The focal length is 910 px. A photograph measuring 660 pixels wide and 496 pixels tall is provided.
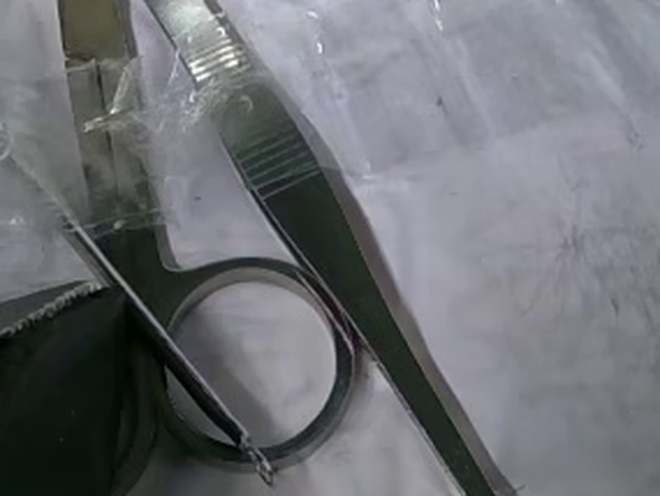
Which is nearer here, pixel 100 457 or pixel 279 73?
pixel 100 457

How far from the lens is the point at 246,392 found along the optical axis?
0.101m

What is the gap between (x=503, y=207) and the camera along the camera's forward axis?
0.360 ft

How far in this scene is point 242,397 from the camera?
0.330ft

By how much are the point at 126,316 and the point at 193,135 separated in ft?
0.096

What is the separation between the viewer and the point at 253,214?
0.369 ft

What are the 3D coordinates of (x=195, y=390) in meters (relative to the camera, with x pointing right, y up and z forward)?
(-0.014, -0.015, 0.097)

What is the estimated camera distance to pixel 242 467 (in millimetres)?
95

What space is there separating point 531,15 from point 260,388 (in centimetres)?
6.5

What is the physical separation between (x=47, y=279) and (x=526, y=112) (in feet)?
0.207

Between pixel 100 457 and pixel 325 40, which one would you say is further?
pixel 325 40

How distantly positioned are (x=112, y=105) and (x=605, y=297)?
6.8cm

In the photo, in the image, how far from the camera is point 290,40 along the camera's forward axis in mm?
127

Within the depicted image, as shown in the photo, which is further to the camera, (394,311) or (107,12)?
(107,12)

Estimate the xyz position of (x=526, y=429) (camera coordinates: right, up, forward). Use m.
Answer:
(0.021, -0.019, 0.096)

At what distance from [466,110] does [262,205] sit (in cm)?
3.0

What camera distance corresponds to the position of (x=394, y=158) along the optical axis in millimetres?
114

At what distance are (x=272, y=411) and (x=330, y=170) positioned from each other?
0.032m

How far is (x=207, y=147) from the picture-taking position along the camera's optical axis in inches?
4.67

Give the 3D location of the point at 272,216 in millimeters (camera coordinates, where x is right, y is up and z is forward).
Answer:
(-7, 4, 110)

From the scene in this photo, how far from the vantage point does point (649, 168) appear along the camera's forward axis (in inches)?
4.35
